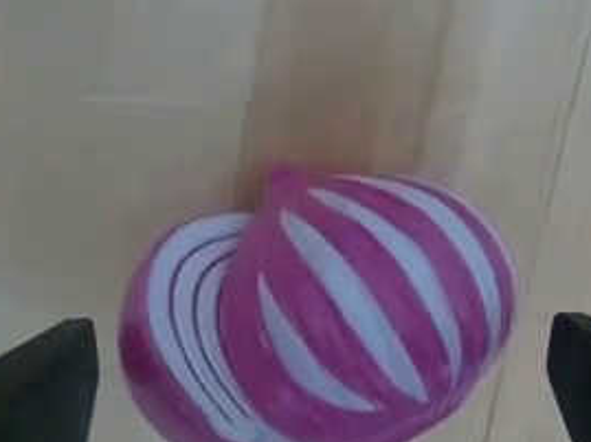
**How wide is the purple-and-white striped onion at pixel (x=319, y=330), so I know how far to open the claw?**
About 5.9 centimeters.

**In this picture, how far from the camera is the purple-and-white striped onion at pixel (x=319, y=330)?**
The camera is 10.1 centimeters from the purple-and-white striped onion at pixel (x=319, y=330).

